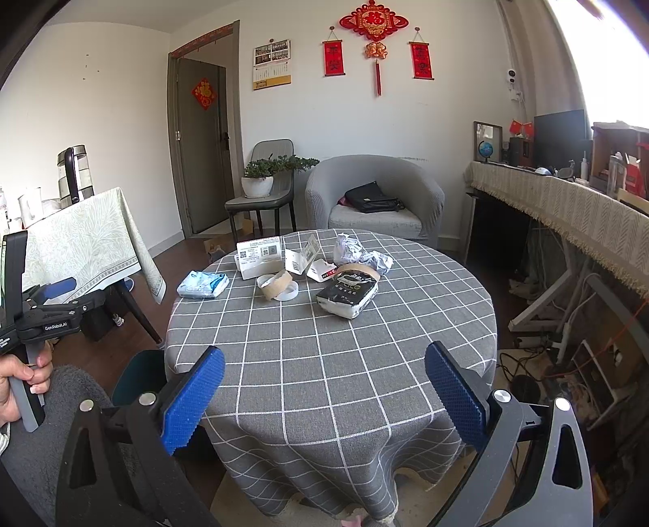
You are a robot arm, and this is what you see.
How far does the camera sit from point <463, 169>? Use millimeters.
The depth is 1456mm.
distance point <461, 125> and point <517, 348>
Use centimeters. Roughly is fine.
About 145cm.
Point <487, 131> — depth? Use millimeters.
Around 1253mm.
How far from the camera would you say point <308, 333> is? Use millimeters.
I'd estimate 277mm.
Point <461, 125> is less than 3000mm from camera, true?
yes
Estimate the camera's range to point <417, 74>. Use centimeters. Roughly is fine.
Roughly 121cm.
